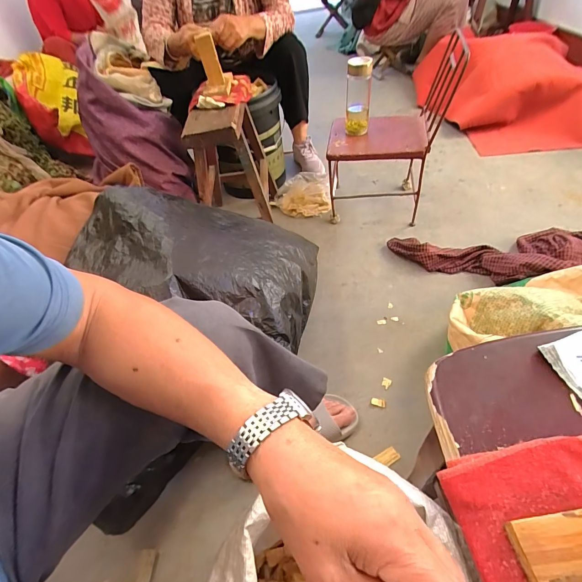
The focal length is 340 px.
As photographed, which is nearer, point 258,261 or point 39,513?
point 39,513

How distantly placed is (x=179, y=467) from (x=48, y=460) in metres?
0.427

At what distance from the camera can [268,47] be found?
1156 millimetres

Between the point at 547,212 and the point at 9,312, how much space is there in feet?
4.765

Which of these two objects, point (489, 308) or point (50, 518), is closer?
point (50, 518)

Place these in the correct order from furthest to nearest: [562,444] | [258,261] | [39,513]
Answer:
[258,261] > [39,513] > [562,444]

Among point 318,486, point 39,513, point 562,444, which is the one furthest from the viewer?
point 39,513

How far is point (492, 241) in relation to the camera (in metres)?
1.081

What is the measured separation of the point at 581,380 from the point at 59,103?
2.230 meters

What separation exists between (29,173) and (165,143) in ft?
1.950

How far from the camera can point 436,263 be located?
1015 millimetres

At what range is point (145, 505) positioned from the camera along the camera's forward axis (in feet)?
2.091

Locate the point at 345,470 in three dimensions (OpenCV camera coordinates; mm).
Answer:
(32, 107, 200)

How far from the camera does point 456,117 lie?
152.6 centimetres

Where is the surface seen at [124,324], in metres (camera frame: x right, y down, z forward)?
(-0.139, 0.028, 0.280)

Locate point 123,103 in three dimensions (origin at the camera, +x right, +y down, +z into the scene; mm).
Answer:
(-539, -602, 1076)

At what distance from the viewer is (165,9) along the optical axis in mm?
1079

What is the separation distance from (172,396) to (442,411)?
0.243 meters

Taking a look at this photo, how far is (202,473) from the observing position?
27.87 inches

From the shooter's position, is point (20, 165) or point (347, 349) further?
point (20, 165)

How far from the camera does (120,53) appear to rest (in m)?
1.185

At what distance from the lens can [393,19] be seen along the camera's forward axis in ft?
6.752

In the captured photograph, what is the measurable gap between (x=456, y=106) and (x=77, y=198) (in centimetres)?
162.1
